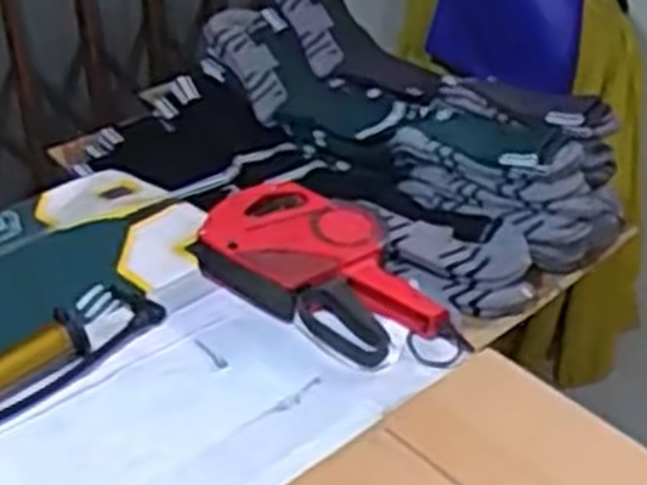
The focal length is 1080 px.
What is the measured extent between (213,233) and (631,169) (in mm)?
819

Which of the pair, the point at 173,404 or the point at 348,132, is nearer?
the point at 173,404

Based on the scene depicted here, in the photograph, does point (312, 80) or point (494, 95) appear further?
point (312, 80)

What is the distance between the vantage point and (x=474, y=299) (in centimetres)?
109.8

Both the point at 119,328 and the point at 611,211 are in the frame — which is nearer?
the point at 119,328

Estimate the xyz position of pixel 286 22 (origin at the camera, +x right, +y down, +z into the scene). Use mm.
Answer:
(-48, -292, 1422)

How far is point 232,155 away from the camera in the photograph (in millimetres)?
1300

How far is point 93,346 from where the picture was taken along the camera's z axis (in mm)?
900

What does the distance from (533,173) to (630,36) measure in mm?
473

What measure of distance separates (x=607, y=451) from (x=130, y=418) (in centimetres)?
35.9

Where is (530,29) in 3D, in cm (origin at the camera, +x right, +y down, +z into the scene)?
(31.1, -32.1, 160.5)

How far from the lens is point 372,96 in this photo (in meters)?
1.340

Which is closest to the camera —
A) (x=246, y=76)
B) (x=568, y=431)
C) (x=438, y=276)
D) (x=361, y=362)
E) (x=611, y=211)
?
(x=568, y=431)

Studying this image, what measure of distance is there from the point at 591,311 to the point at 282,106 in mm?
622

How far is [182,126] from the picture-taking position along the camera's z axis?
137.2cm

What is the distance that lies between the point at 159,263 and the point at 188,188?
9.18 inches

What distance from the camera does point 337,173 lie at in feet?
4.168

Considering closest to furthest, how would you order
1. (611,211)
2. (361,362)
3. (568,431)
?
(568,431) → (361,362) → (611,211)

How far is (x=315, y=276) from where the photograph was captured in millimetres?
925

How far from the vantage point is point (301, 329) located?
0.907 metres

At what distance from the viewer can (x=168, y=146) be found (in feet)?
4.434

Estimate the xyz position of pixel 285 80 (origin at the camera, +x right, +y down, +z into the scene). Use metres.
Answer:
(-0.048, -0.205, 1.365)

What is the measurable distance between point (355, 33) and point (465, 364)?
2.300ft
